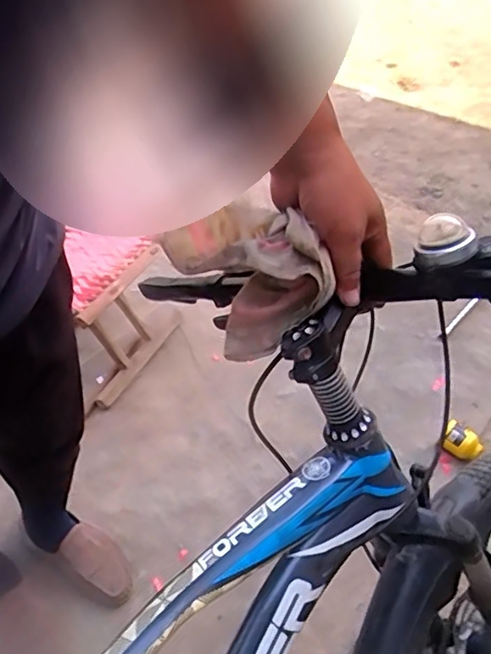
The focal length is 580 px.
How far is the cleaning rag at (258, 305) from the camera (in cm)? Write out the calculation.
Endpoints: (197, 221), (274, 352)
Actual span ≈ 12.8 cm
Span in pixels = √((274 − 197)² + (352 − 221)²) = 152 px
Distance = focal length × actual span ÷ span in pixels = 580 × 12.8 ÷ 152 = 48.8 cm
